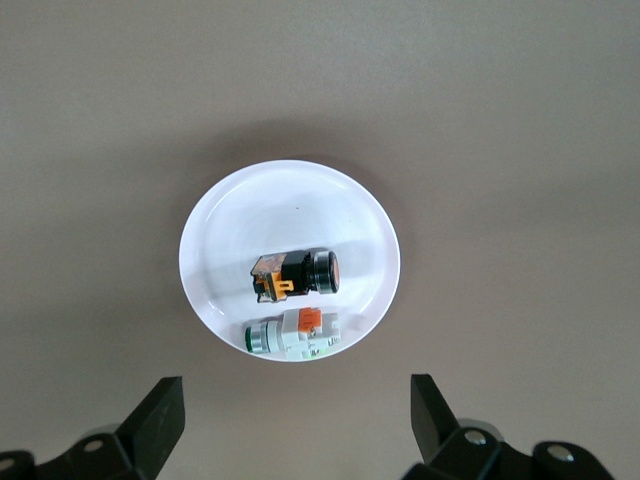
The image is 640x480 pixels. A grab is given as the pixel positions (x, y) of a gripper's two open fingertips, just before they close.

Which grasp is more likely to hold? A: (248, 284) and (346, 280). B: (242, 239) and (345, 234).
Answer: A

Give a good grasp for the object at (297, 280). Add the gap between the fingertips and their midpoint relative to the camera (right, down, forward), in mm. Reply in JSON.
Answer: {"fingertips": [[251, 287], [341, 248]], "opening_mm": 86, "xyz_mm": [-23, 23, 333]}

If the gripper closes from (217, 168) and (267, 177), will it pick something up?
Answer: No

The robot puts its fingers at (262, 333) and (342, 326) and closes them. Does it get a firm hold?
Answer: No

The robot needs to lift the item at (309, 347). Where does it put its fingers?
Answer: [[299, 294], [305, 362]]

